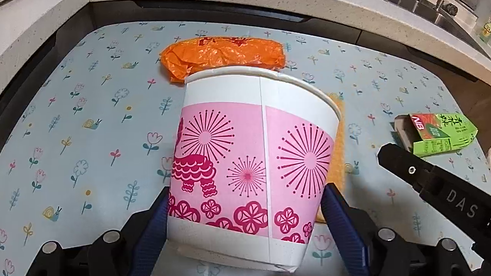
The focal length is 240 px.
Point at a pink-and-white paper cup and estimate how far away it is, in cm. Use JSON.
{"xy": [258, 132], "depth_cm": 10.2}
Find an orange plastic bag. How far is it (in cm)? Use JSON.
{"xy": [187, 57], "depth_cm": 23.7}
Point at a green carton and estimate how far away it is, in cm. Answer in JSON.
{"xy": [425, 133], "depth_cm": 21.9}
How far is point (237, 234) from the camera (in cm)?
9.0
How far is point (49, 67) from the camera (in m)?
0.252
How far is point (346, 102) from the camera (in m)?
0.265
